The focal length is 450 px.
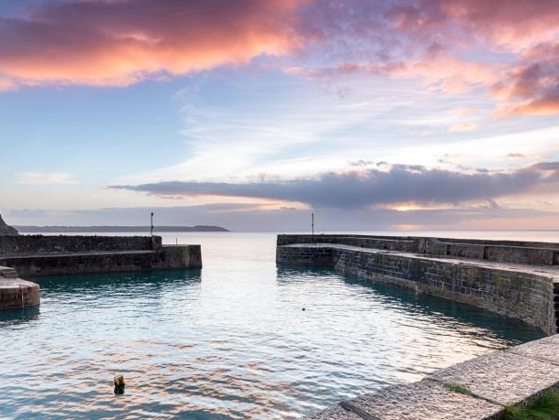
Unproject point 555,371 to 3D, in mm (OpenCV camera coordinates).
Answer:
(2884, 1689, 4832)

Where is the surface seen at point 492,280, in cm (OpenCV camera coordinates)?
(910, 303, 1964)

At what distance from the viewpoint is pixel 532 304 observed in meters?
16.5

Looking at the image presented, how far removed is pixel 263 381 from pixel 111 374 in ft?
12.3

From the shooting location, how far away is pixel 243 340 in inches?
563

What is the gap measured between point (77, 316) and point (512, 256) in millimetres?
21499

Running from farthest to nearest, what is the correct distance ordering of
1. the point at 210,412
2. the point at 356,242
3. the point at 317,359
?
the point at 356,242 → the point at 317,359 → the point at 210,412

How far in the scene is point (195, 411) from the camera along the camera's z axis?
27.9ft

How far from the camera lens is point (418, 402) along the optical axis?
13.3 feet

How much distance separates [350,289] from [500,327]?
11.2m

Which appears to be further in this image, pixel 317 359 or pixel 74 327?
pixel 74 327

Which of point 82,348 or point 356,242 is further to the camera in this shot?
point 356,242

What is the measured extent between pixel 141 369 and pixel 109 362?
1151mm

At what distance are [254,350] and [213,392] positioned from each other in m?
3.67

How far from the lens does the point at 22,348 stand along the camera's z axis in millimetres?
13069

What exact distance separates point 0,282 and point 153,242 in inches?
754

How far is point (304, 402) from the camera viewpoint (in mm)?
8904

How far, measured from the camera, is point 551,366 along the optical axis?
503cm

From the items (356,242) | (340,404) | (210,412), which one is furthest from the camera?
(356,242)

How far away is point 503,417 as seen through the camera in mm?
3795

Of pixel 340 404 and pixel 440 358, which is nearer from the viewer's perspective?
pixel 340 404

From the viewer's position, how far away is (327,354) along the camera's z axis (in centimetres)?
1253

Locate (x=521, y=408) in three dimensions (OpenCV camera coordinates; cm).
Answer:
(205, 169, 391)
